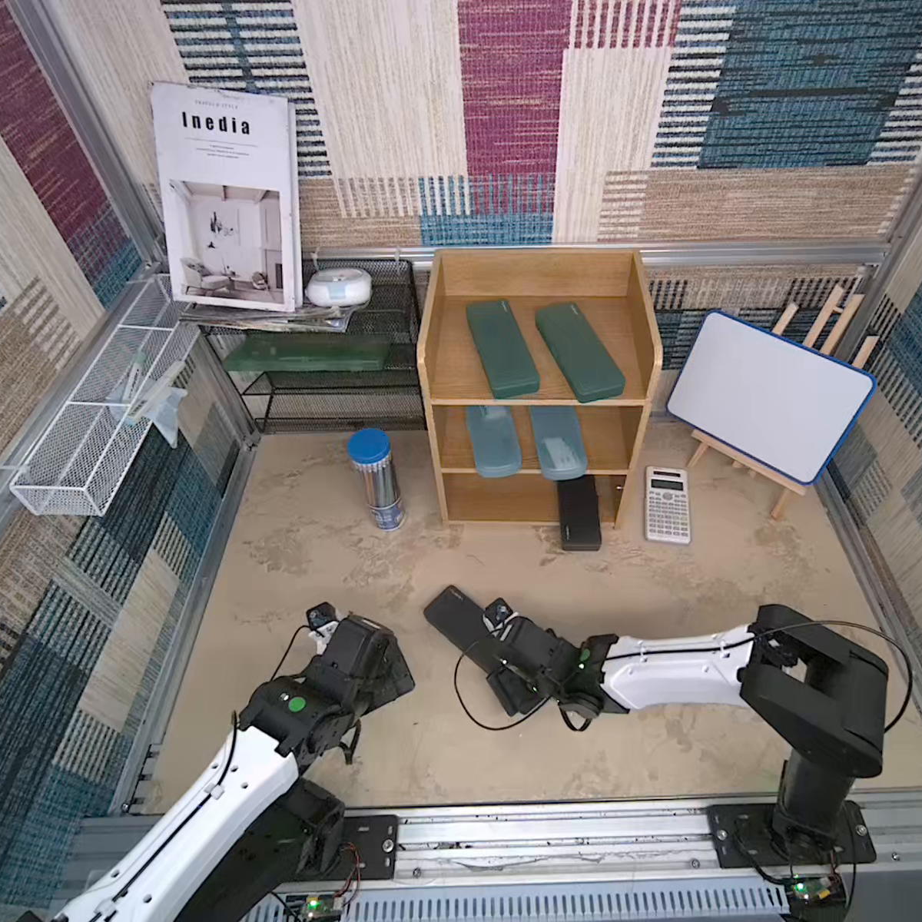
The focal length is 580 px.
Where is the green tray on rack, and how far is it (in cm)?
(256, 352), 100.8 cm
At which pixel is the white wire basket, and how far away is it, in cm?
(77, 458), 72.2 cm
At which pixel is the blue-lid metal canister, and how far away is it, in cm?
(369, 447), 93.5 cm
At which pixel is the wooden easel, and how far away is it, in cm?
(784, 487), 103.2 cm
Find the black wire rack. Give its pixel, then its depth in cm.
(280, 401), 120.2 cm
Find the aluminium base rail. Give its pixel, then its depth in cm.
(339, 854), 73.5 cm
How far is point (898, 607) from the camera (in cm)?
99.7
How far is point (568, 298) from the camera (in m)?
0.957
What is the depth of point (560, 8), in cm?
71.2
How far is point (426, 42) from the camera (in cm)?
73.7
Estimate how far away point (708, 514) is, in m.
1.092
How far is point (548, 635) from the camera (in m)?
0.700
